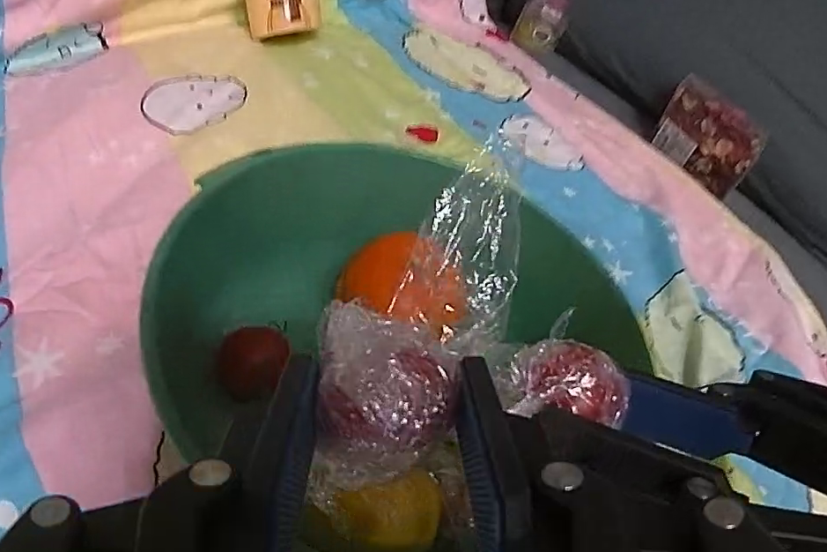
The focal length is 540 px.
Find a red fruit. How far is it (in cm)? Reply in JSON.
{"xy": [251, 358], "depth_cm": 22.2}
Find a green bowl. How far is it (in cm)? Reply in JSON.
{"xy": [261, 246], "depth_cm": 24.6}
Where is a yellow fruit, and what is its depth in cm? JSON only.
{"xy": [383, 529], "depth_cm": 16.4}
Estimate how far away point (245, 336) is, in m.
0.23
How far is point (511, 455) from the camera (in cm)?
8.5
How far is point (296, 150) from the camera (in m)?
0.24
